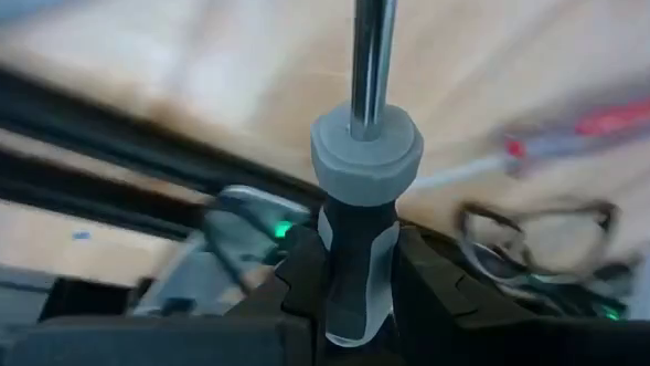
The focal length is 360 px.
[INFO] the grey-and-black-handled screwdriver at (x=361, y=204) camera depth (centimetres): 8.0
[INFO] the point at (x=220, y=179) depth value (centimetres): 20.0
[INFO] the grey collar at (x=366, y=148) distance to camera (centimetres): 7.6
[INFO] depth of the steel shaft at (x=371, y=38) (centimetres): 6.3
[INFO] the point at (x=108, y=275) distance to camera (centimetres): 28.5
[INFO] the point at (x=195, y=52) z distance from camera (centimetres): 15.5
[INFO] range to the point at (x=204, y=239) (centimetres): 23.0
